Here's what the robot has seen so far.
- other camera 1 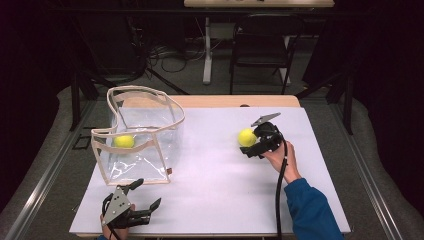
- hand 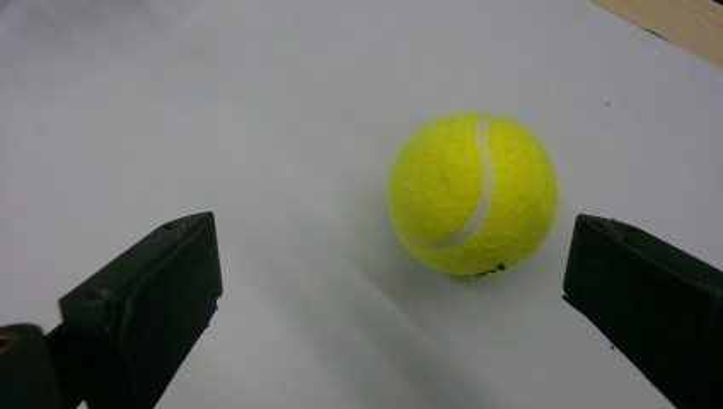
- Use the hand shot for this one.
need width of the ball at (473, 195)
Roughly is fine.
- Just about 61 mm.
